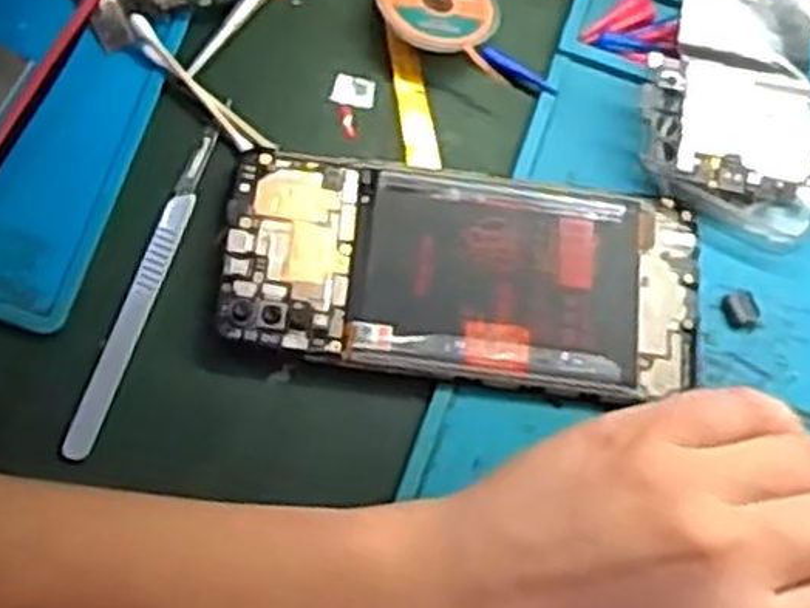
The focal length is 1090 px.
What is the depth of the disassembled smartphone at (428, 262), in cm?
36.7
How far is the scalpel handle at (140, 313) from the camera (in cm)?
37.4
